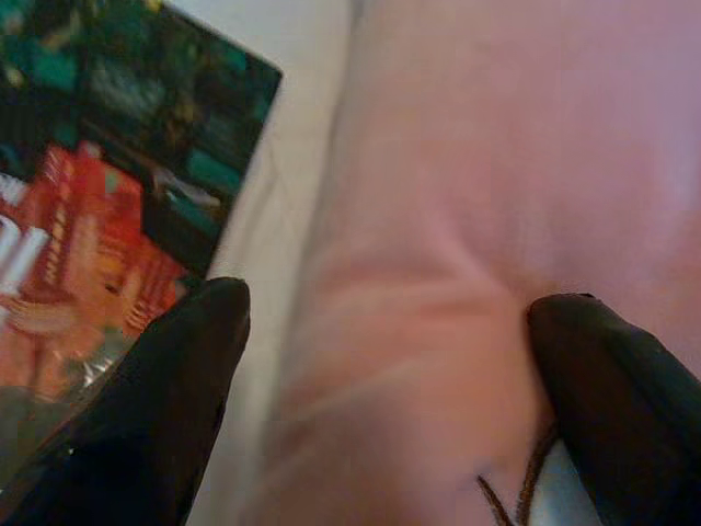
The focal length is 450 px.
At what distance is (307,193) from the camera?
196mm

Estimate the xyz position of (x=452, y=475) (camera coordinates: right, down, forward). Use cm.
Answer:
(1.9, 3.9, 8.4)

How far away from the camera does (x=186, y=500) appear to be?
2.65 inches

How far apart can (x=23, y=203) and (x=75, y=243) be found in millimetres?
21

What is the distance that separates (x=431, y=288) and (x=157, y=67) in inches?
6.37

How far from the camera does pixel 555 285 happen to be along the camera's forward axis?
106 millimetres

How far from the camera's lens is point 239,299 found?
0.310 ft

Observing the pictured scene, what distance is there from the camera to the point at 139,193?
0.171 meters

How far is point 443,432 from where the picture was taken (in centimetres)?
8.6

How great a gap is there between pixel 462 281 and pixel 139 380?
7.0 cm

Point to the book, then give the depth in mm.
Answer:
[99,187], 165 mm

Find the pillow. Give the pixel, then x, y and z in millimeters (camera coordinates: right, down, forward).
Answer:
[492,164], at (35, -25, 112)

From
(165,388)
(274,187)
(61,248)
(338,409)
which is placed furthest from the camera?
(274,187)

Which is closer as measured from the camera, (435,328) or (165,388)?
(165,388)

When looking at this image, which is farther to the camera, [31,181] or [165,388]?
[31,181]

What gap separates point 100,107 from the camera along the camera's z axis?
0.174 m

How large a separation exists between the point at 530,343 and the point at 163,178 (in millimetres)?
149

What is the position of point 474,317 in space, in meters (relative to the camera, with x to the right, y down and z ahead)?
(0.027, 0.012, 0.101)

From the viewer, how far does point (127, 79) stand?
0.183 metres
